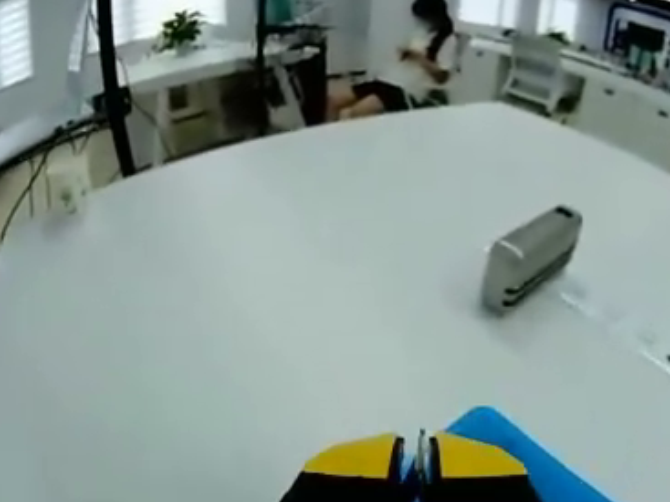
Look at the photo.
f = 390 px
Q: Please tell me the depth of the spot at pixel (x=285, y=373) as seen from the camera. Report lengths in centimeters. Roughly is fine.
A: 27
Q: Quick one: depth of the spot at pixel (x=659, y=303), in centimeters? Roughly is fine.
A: 29
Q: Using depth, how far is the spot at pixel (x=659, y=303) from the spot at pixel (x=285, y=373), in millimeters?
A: 369
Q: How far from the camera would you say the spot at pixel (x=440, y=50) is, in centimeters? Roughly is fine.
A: 193
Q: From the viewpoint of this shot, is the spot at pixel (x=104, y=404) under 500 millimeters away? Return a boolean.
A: True
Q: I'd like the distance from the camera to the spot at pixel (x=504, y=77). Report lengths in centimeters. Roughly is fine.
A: 256
